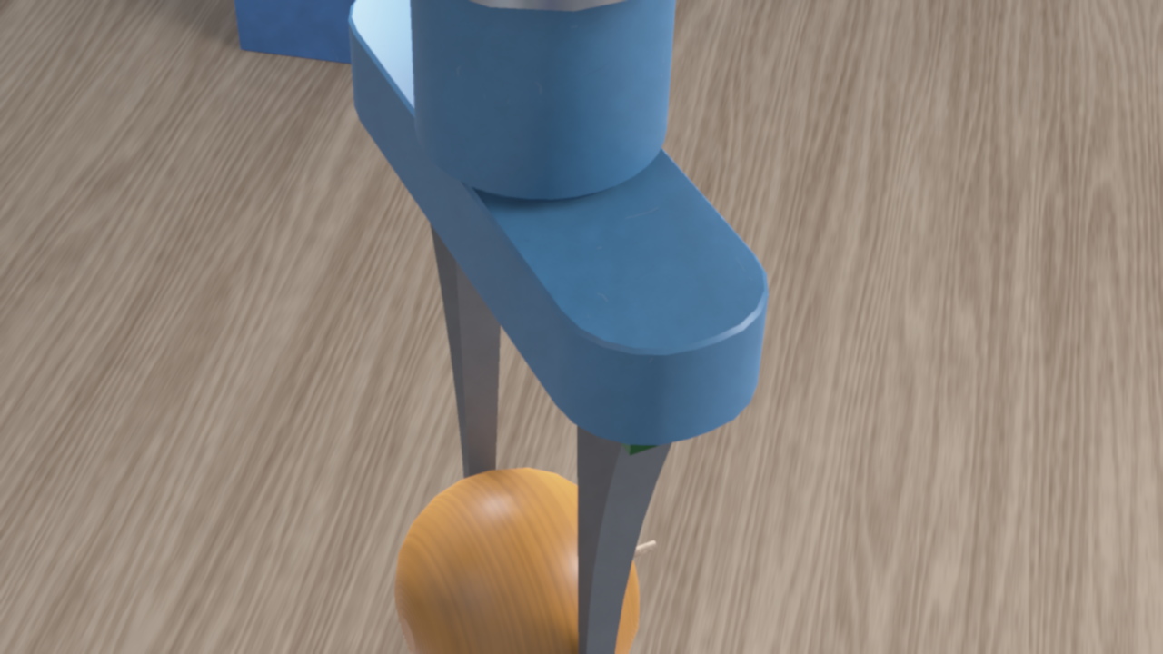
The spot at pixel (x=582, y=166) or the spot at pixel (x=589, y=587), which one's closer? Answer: the spot at pixel (x=582, y=166)
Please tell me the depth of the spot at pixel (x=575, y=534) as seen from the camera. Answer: 46.1 cm
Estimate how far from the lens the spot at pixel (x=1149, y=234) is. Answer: 193.8 cm
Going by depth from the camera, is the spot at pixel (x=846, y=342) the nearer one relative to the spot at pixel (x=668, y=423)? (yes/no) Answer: no
